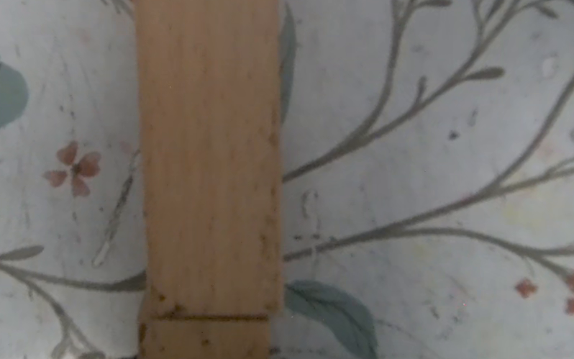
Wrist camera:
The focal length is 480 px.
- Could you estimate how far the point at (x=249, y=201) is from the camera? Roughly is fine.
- Approx. 9 centimetres.
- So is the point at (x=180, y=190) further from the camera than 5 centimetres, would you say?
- Yes.
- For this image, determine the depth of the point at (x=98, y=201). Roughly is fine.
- Approx. 10 centimetres.
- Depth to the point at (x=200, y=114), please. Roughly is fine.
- Approx. 8 centimetres.
